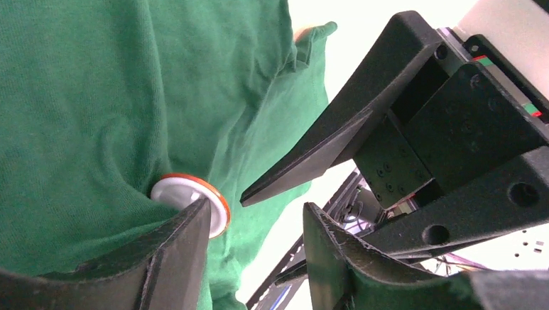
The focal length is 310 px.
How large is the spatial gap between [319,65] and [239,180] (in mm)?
132

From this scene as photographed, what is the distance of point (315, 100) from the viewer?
303 millimetres

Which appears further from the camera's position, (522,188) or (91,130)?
(91,130)

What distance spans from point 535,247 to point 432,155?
0.378m

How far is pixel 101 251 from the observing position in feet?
0.466

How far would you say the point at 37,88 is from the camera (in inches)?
4.00

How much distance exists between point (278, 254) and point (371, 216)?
0.861 feet

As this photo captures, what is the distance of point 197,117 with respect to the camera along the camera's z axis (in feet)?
0.565

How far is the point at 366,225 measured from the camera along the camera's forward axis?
603 millimetres

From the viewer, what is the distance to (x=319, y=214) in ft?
0.387

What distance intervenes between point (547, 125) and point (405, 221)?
59 millimetres

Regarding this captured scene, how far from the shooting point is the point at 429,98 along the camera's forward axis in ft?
0.437

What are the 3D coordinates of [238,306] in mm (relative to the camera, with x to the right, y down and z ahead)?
(-31, 128, 258)

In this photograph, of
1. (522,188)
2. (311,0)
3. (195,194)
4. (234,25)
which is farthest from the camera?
(311,0)

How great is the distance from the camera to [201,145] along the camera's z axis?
0.181 m

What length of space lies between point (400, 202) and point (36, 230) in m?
0.167

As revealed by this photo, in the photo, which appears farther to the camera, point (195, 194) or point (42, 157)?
point (195, 194)

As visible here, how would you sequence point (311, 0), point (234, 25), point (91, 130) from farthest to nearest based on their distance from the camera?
point (311, 0) → point (234, 25) → point (91, 130)

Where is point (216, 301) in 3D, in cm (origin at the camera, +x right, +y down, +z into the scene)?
(-4.8, 12.0, 24.8)

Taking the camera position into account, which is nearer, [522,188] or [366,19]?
[522,188]

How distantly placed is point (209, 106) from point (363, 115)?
3.44 inches

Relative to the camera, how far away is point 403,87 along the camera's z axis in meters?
0.137

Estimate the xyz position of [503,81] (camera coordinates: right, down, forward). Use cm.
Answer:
(8.4, -2.7, 11.2)
